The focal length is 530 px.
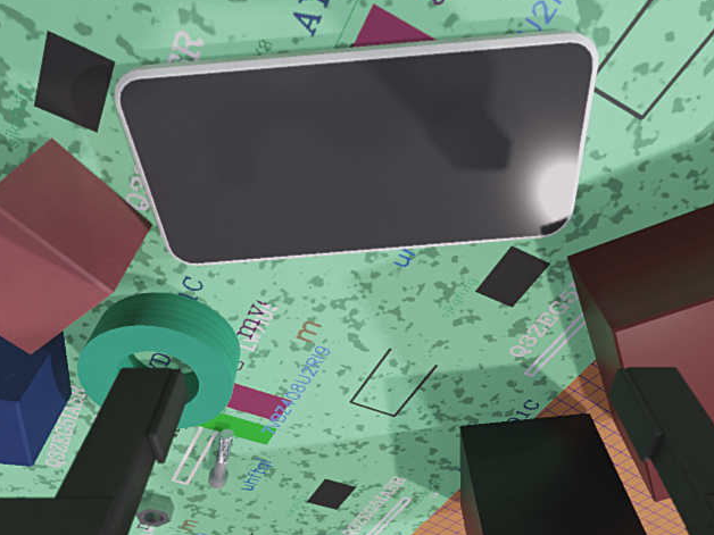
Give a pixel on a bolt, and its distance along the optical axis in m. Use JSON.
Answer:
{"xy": [221, 460], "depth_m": 0.255}

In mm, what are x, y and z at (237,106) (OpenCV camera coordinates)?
(-35, -47, 156)

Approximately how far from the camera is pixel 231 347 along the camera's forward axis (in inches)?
8.31

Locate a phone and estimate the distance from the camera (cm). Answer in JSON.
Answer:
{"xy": [362, 145], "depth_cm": 16.4}

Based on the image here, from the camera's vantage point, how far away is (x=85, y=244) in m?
0.16

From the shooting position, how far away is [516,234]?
0.602ft

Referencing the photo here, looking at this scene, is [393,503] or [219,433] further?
[393,503]

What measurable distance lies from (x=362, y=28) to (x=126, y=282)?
126 millimetres

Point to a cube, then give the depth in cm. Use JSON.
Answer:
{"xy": [44, 248], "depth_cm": 14.6}

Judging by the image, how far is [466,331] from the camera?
0.22 metres

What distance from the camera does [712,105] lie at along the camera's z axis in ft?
0.55

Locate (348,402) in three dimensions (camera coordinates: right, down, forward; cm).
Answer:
(-0.4, 6.2, 24.5)

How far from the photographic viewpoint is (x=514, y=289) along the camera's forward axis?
0.21 metres

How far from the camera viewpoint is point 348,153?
16.5 centimetres

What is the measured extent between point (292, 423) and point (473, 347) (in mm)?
93

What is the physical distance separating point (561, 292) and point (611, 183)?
48 millimetres

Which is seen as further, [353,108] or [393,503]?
[393,503]

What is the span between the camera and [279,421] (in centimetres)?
25.2

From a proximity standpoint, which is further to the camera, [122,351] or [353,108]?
[122,351]

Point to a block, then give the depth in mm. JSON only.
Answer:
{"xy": [547, 498], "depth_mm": 220}

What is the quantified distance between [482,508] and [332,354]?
89 millimetres

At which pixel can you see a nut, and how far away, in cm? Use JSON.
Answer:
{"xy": [155, 510], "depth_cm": 27.7}
